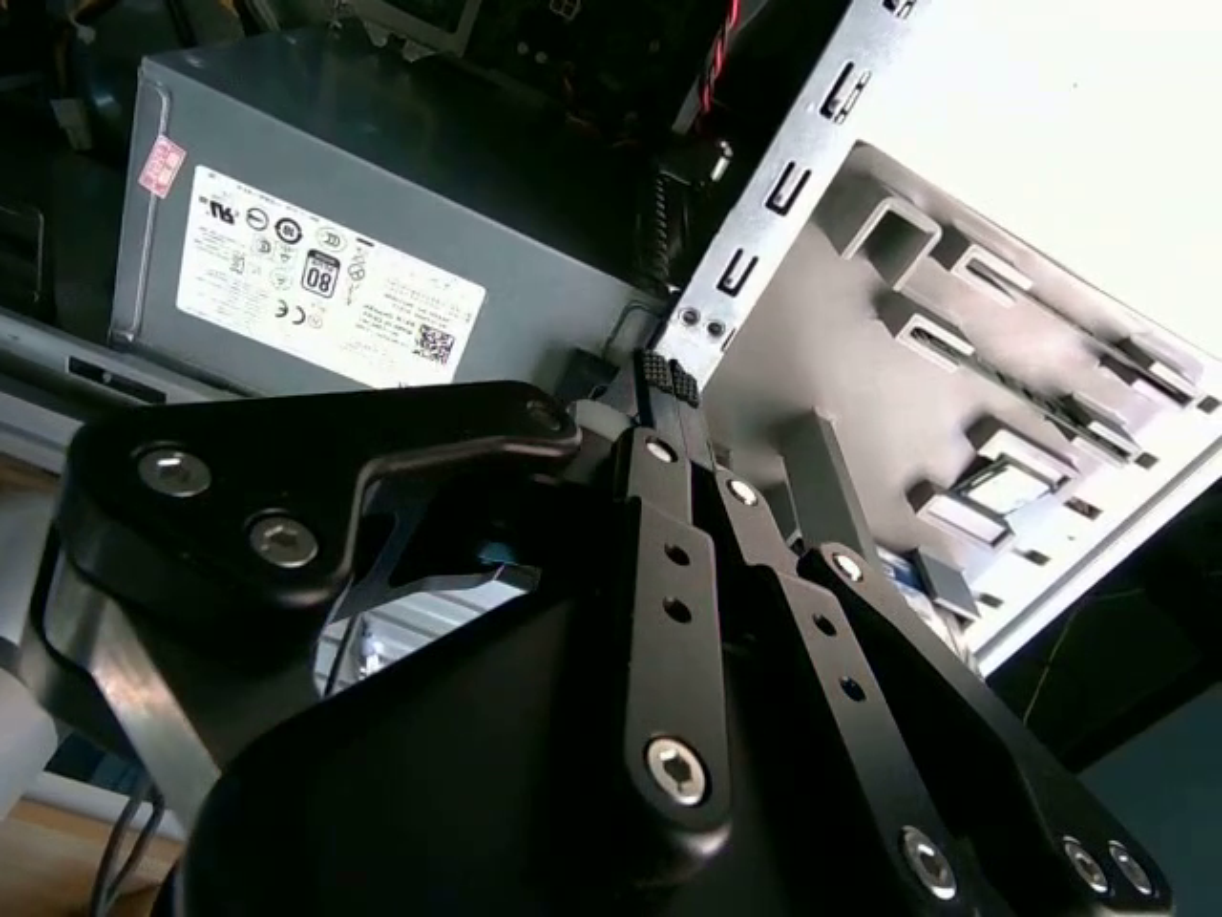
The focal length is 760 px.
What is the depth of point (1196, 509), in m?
1.403
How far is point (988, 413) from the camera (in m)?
0.389
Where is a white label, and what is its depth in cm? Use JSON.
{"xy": [277, 276], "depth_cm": 20.2}
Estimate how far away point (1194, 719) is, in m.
1.612
